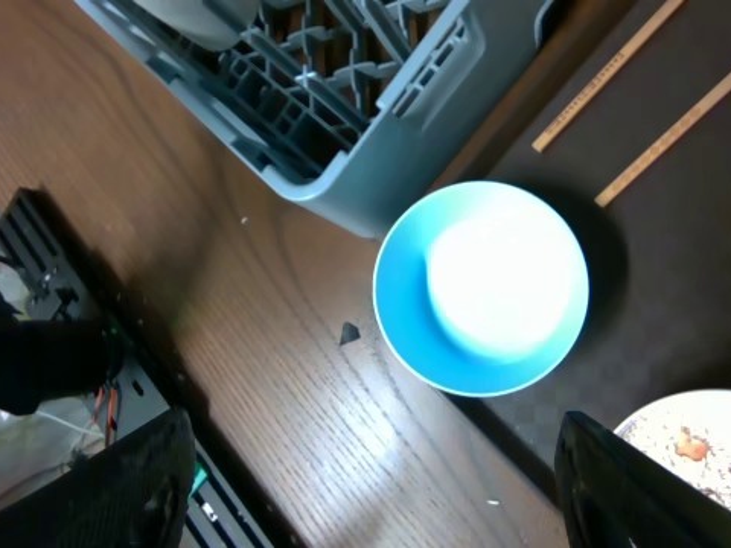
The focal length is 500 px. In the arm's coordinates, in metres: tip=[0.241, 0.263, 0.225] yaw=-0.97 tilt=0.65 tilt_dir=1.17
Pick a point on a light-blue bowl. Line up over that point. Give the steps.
Light-blue bowl: at (459, 370)
Spot straight below the gripper: (506, 369)
Offset right in the image ≈ -0.029 m
Offset up in the image ≈ -0.001 m
Image right, in the arm's axes = (cos(yaw), sin(yaw)) = (cos(-0.97), sin(-0.97)) = (0.565, -0.825)
Image up, in the arm's axes = (-sin(yaw), cos(yaw)) = (0.825, 0.565)
Move = offset right · image right + offset up · image up = -0.029 · (0.565, -0.825) + (-0.001) · (0.825, 0.565) = (-0.017, 0.023) m
Target = tip + move = (0.241, 0.263) + (-0.017, 0.023) = (0.224, 0.286) m
Length of the move = √((-0.017)² + 0.023²) = 0.029 m
Lined up to begin with (within 0.02 m)? 0.029 ≥ 0.02, so no
